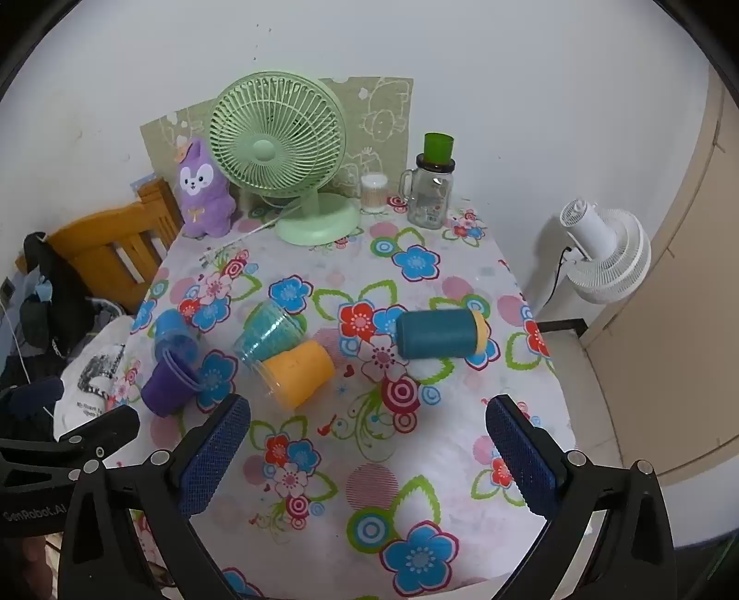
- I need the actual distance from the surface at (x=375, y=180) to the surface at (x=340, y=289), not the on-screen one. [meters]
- Around 0.252 m.
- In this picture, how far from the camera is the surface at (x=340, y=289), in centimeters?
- Around 44.4 cm.
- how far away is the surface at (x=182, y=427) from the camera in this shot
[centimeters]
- Around 30.3 cm.
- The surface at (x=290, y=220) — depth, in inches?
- Around 20.8 in.
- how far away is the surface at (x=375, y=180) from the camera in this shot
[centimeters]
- Around 52.6 cm.
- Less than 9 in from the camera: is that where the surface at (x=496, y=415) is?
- Yes.
